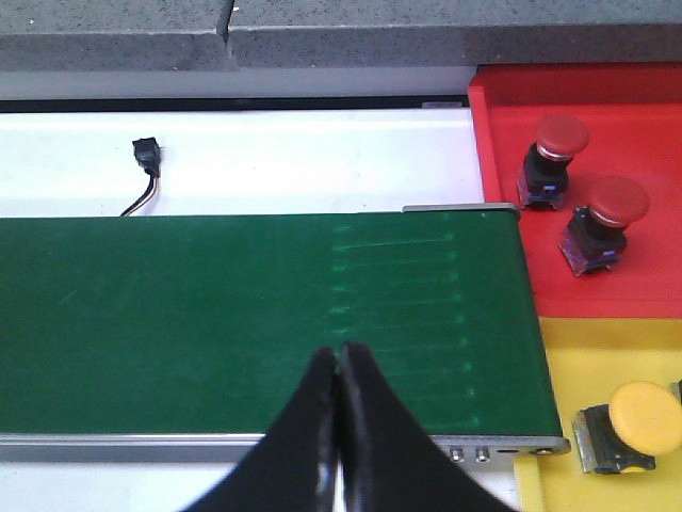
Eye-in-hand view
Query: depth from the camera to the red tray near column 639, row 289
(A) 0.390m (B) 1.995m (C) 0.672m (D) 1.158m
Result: (A)
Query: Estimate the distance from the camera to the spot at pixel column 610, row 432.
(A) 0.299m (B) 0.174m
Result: (A)
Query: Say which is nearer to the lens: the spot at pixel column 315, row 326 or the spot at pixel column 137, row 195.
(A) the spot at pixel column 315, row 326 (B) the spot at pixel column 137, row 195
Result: (A)
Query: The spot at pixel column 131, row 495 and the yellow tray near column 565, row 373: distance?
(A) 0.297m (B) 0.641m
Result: (A)
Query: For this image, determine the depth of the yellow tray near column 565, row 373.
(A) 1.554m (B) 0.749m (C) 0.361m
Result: (C)
